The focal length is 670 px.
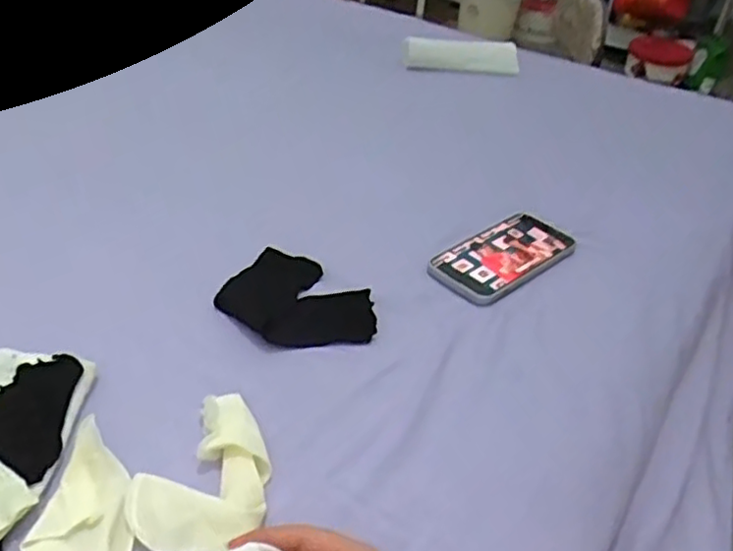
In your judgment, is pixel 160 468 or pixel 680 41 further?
pixel 680 41

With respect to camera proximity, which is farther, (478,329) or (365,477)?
(478,329)

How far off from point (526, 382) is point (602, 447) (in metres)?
0.075

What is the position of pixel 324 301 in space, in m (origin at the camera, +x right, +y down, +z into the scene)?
(-0.038, 0.024, 0.613)

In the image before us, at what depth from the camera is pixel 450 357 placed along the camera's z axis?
550 mm

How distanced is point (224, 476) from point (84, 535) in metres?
0.090

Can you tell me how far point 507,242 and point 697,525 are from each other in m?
0.312

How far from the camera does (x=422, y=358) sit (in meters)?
0.549

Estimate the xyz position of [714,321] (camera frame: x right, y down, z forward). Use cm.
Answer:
(36.1, 4.7, 69.0)

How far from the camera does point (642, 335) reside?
59.3cm

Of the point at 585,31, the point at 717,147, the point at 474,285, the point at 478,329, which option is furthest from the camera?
the point at 585,31

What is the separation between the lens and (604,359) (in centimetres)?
55.5

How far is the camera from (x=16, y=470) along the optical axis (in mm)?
431

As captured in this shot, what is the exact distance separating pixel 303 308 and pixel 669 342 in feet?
1.106

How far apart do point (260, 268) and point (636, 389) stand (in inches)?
13.75

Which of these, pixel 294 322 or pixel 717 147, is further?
pixel 717 147

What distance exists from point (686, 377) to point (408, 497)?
12.78 inches

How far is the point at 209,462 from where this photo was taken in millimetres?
464

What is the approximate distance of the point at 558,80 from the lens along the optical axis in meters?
1.026

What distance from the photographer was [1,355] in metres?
0.513

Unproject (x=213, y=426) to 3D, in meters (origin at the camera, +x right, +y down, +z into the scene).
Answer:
(-0.109, 0.108, 0.475)

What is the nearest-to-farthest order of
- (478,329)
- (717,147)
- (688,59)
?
(478,329)
(717,147)
(688,59)

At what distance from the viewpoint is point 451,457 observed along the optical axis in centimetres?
47.4
